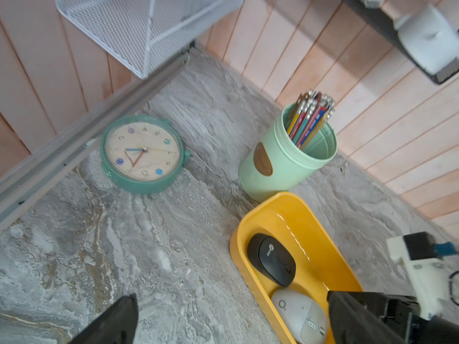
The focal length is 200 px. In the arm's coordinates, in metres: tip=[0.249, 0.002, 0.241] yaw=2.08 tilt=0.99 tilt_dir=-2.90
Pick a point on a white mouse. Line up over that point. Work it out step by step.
White mouse: pixel (302, 313)
Where the gripper would land: (172, 297)
Error right in the picture ≈ 0.191 m
Error up in the picture ≈ -0.021 m
Picture right, in the arm's axes = (cos(yaw), sin(yaw)) = (cos(2.08), sin(2.08)) = (-0.487, 0.873)
Picture up, in the arm's axes = (-sin(yaw), cos(yaw)) = (-0.873, -0.487)
Move = error right · picture right + error up · picture up = 0.191 · (-0.487, 0.873) + (-0.021) · (-0.873, -0.487) = (-0.075, 0.177) m
New position = tip + move = (0.249, 0.002) + (-0.075, 0.177) = (0.174, 0.179) m
Distance to move = √((-0.075)² + 0.177²) = 0.192 m
Lined up to begin with (within 0.02 m)? 0.192 ≥ 0.02, so no
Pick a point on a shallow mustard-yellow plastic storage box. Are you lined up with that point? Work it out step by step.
Shallow mustard-yellow plastic storage box: pixel (283, 218)
Where the gripper would land: (172, 297)
Error right in the picture ≈ 0.199 m
Error up in the picture ≈ 0.131 m
Picture right, in the arm's axes = (cos(yaw), sin(yaw)) = (cos(2.08), sin(2.08)) = (-0.487, 0.873)
Picture up, in the arm's axes = (-sin(yaw), cos(yaw)) = (-0.873, -0.487)
Move = error right · picture right + error up · picture up = 0.199 · (-0.487, 0.873) + 0.131 · (-0.873, -0.487) = (-0.211, 0.110) m
New position = tip + move = (0.249, 0.002) + (-0.211, 0.110) = (0.038, 0.112) m
Distance to move = √((-0.211)² + 0.110²) = 0.238 m
Lined up (within 0.02 m)? 0.238 ≥ 0.02, so no
